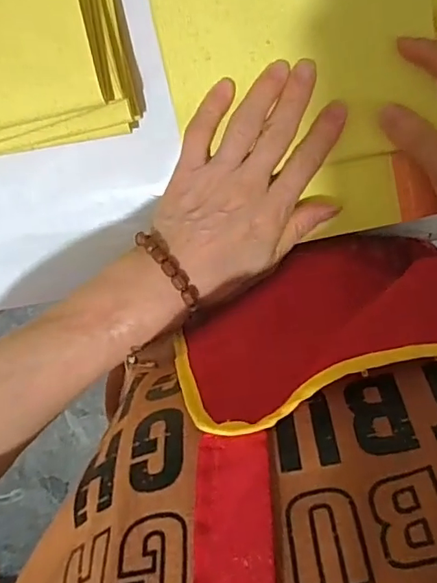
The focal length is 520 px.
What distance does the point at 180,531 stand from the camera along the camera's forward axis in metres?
0.175

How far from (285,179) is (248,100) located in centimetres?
5.0

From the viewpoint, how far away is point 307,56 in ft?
0.961

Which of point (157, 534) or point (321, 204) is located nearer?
point (157, 534)

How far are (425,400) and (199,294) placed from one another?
13.8 cm

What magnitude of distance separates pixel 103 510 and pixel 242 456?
0.052 metres

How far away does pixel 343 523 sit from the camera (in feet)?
0.547

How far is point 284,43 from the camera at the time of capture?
0.291 metres

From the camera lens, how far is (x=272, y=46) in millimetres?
291

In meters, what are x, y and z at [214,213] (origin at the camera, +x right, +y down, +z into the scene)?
(-0.002, -0.044, 0.290)

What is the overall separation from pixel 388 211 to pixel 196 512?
0.718ft

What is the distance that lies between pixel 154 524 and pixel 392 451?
83 millimetres

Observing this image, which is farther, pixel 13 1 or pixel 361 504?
pixel 13 1

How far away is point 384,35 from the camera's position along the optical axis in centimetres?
28.4

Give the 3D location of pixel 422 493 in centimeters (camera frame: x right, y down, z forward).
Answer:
(6.4, 6.2, 16.4)

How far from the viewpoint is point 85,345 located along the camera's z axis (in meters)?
0.286

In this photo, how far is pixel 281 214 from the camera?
0.293m

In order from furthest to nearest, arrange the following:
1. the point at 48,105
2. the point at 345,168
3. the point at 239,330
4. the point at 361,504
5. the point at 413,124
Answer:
the point at 48,105 → the point at 345,168 → the point at 413,124 → the point at 239,330 → the point at 361,504

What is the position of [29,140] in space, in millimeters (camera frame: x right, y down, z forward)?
(-139, -113, 388)

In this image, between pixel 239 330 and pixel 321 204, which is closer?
pixel 239 330

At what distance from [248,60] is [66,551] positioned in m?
0.257

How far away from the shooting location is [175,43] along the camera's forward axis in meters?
0.288

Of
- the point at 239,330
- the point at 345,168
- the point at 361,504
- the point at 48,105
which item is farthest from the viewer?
the point at 48,105
